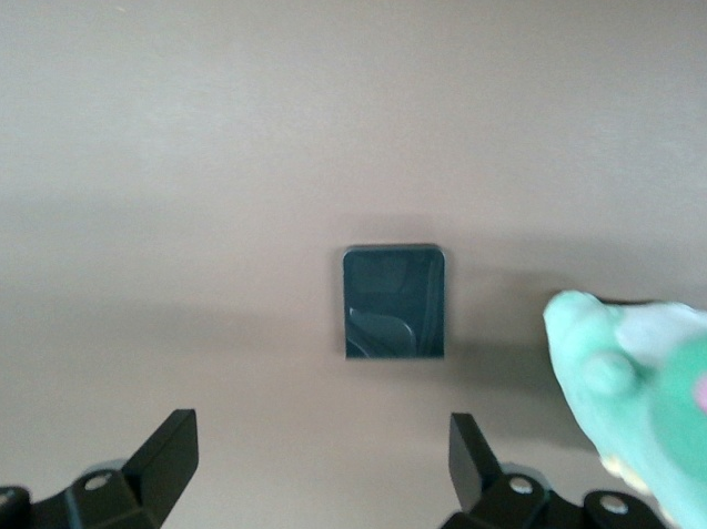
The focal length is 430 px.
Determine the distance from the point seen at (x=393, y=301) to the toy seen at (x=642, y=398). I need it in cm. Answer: 16.1 cm
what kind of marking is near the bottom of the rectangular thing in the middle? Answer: a lighter curved shape
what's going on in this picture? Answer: a dark teal rectangular object sits on a plain pale surface in front of two black gripper jaws, with part of a mint green plush toy on the right.
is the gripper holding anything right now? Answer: no, there's nothing held between its jaws.
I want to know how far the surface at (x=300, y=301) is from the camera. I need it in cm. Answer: 32.4 cm
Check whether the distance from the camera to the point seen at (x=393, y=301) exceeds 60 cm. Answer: No
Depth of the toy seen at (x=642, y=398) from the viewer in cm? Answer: 21.0 cm
